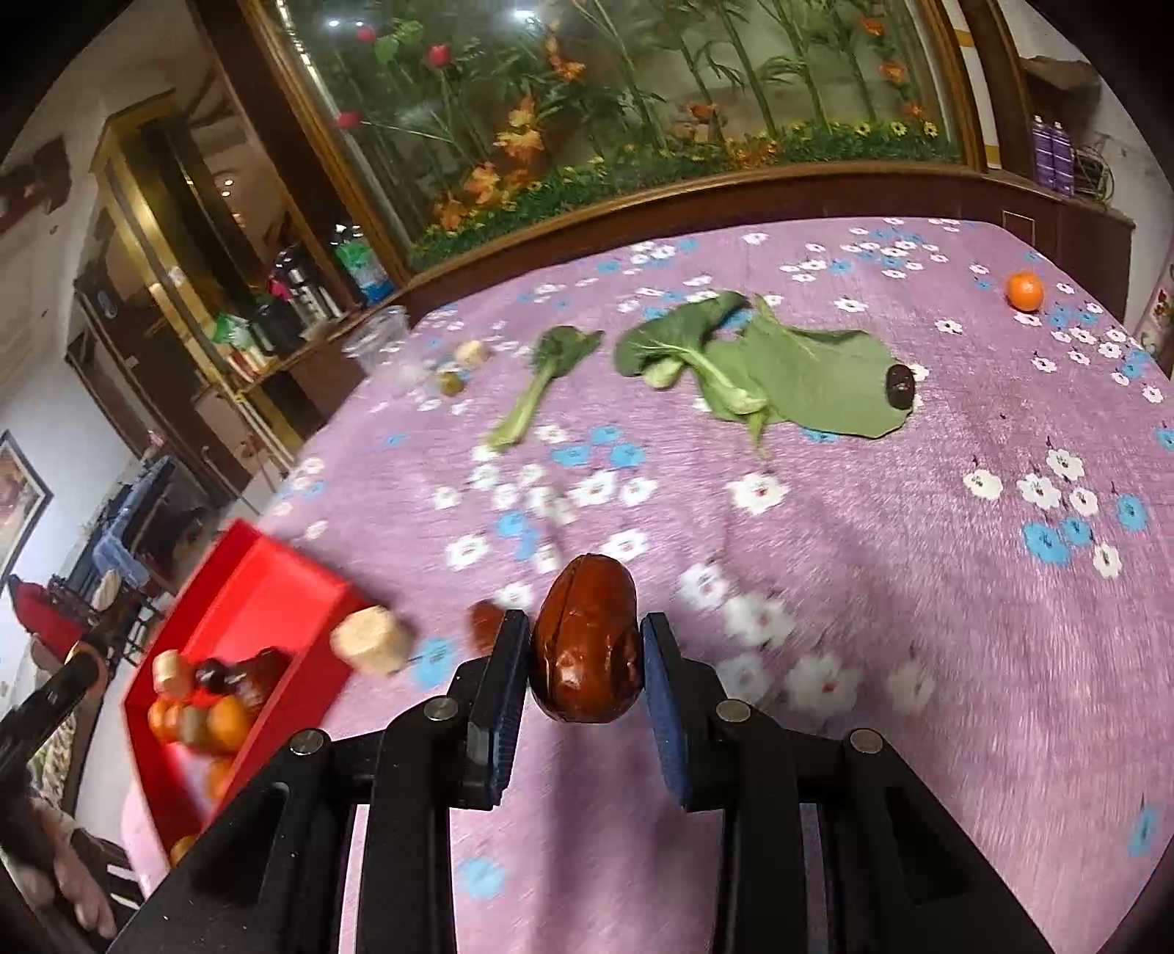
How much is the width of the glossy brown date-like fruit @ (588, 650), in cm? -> 2.8
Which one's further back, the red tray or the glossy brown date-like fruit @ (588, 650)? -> red tray
